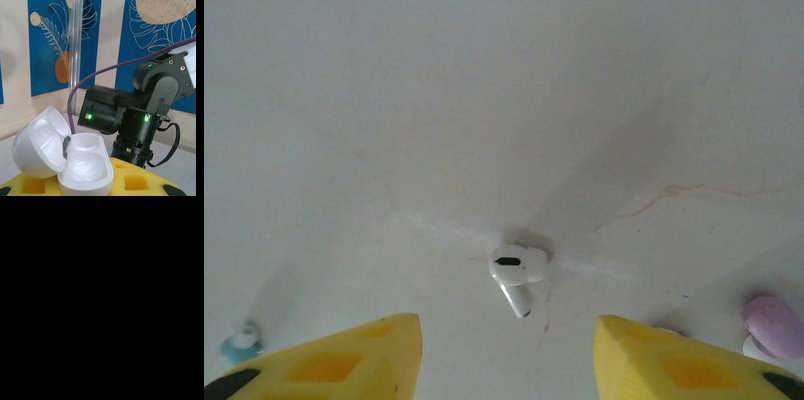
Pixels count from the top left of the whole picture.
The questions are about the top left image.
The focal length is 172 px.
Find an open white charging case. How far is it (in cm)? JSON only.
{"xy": [86, 171], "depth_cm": 6.1}
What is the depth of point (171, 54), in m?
0.248
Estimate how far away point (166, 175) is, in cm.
49.6
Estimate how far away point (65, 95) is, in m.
0.927
